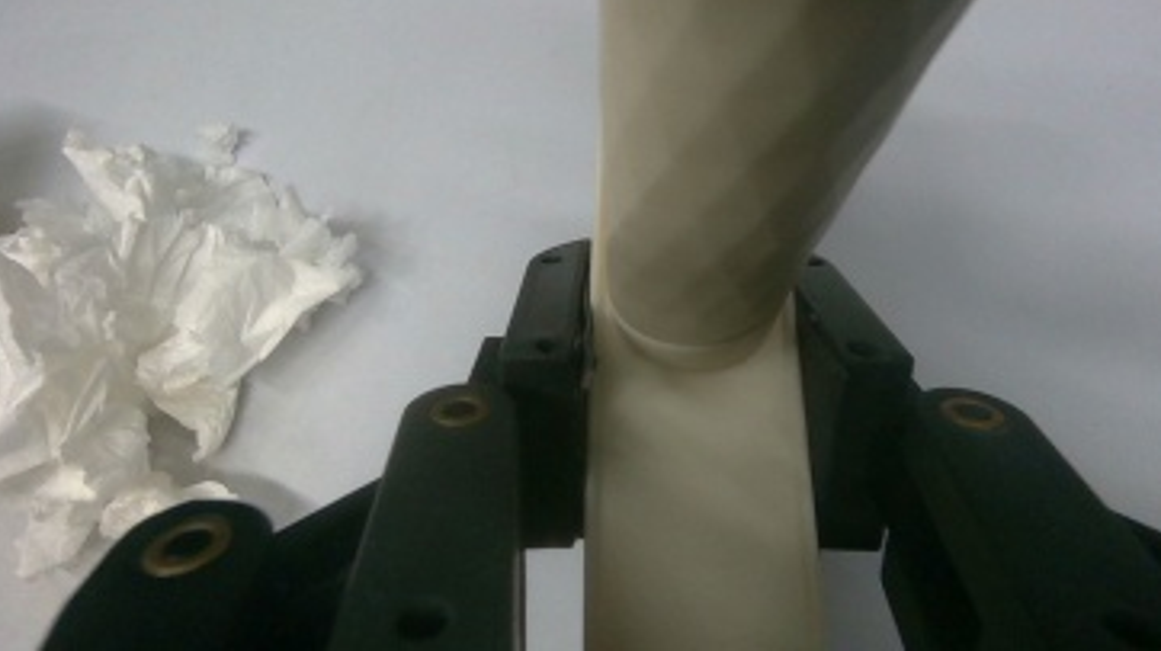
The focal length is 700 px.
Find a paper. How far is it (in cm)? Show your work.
Location: (133, 347)
Edge pixels: (4, 235), (223, 438)
Span in pixels = √((223 - 4)² + (438 - 235)²) = 299 px
Actual span ≈ 8.4 cm
Distance = focal length · actual span / span in pixels = 700 · 8.4 / 299 = 19.7 cm
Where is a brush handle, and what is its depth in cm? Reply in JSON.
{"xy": [713, 280], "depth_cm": 7.0}
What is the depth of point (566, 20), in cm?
23.8
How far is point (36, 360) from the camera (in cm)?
16.6
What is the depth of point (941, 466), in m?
0.064
